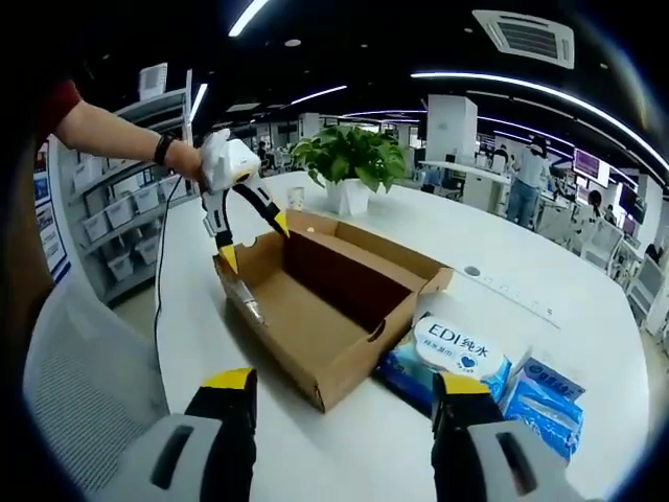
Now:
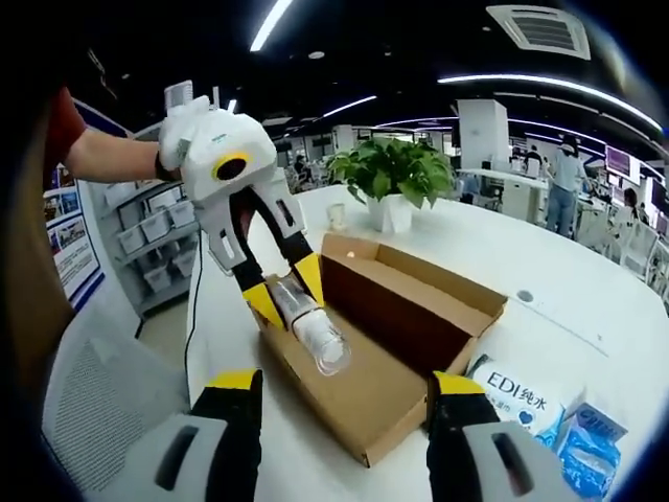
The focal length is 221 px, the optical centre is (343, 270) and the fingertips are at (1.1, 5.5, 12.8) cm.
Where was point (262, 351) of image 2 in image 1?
[227, 309]
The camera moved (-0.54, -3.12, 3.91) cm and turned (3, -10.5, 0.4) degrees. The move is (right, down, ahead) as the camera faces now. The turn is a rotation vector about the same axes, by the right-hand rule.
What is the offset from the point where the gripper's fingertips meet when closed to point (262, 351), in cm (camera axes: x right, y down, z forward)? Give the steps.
Same point in image 1: (227, 309)
Lens distortion: too large to triangulate
Depth by eye ≈ 31.7 cm
Right of the camera ≈ -12.9 cm
Down from the camera ≈ 13.0 cm
Offset = (right, down, depth) - fingertips = (-12.9, 13.0, 31.7) - (1.1, 5.5, 12.8) = (-14.0, 7.5, 18.9) cm
Would the fingertips close on that exact spot? no
